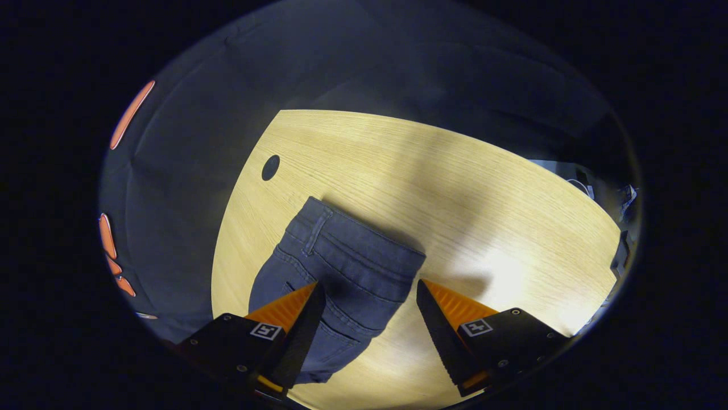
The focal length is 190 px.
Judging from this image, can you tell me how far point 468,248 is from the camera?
132 millimetres

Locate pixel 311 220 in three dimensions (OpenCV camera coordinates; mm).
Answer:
(-60, 14, 195)

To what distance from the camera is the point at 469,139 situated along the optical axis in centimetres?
14.8

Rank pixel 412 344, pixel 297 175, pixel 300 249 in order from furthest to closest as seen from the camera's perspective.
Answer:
1. pixel 297 175
2. pixel 300 249
3. pixel 412 344

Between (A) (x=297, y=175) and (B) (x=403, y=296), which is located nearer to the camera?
(B) (x=403, y=296)

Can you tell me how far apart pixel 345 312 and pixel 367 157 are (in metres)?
0.186

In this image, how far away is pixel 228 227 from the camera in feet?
1.106

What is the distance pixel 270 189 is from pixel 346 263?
8.06 inches

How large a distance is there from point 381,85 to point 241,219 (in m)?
0.523

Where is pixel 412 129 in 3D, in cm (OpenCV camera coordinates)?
(5.2, -10.1, 18.0)

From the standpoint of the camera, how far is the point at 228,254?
1.049 feet

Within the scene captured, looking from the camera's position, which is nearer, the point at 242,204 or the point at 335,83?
the point at 242,204

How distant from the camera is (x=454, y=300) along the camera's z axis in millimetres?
96

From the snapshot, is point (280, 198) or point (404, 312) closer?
point (404, 312)

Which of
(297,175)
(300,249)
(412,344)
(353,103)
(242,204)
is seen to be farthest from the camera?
(353,103)

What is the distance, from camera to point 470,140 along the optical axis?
0.148 metres

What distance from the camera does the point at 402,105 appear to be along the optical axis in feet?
1.534

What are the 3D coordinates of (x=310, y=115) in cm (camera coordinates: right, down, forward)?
(-9.9, -19.4, 27.9)

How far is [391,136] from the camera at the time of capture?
7.47 inches

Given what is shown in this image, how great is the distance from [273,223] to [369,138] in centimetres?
19.4

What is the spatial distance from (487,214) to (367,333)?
16.6 cm

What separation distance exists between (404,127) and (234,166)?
1.253 ft

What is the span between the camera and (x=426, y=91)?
441 millimetres
